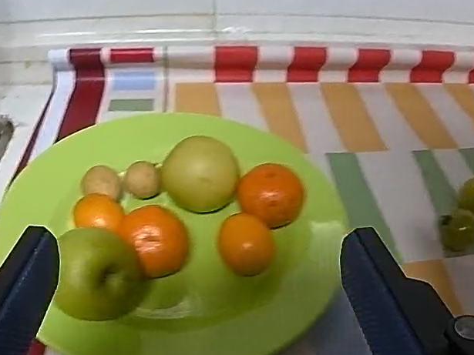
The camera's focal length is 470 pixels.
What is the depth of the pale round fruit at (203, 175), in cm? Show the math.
True size ≈ 4.8 cm
Edge pixels: (171, 152), (232, 197)
Size in pixels = √((232 - 171)² + (197 - 152)²) = 76 px
Depth = focal length × true size / size in pixels = 470 × 4.8 / 76 = 29.7 cm
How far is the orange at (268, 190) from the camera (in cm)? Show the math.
True size ≈ 4.2 cm
Edge pixels: (243, 176), (300, 210)
Size in pixels = √((300 - 243)² + (210 - 176)²) = 66 px
Depth = focal length × true size / size in pixels = 470 × 4.2 / 66 = 29.9 cm
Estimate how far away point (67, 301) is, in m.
0.209
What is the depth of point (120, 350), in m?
0.211
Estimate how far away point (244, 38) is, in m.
0.446
